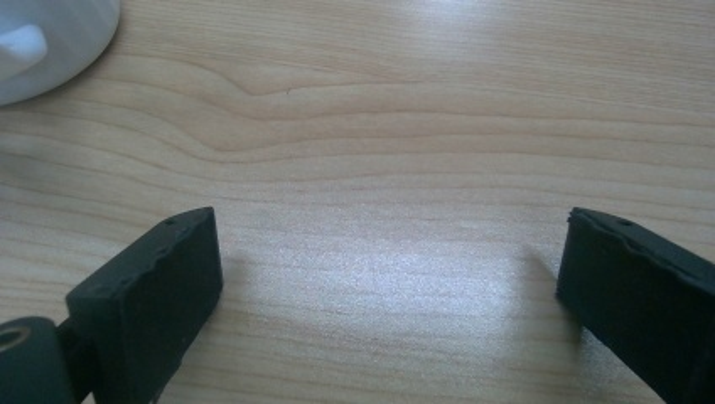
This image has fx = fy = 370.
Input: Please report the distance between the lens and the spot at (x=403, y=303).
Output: 10.0 centimetres
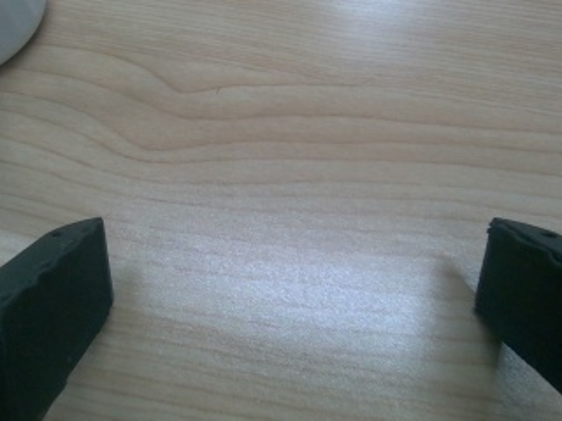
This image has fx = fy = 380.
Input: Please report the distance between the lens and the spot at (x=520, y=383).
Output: 9.6 centimetres
